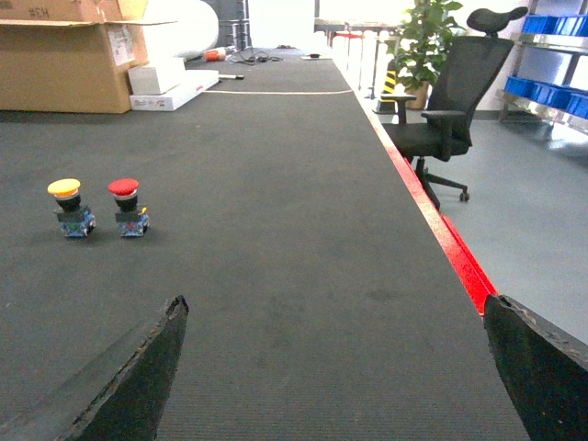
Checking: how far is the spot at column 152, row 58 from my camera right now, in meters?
About 1.301 meters
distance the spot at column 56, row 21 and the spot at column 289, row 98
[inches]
About 27.6 inches
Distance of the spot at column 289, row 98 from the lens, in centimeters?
About 132.3 centimeters
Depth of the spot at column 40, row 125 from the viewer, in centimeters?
About 101.0 centimeters
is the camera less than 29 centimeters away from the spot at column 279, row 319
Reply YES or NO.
NO
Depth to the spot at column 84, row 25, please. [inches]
About 37.3 inches
